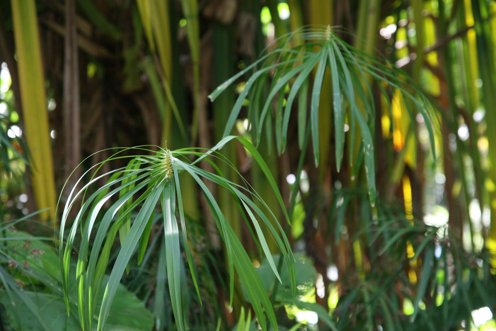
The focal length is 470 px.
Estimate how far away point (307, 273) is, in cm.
87.5
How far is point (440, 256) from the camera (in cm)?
91.6
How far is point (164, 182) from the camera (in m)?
0.503
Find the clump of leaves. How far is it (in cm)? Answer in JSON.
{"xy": [344, 93], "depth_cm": 64.7}
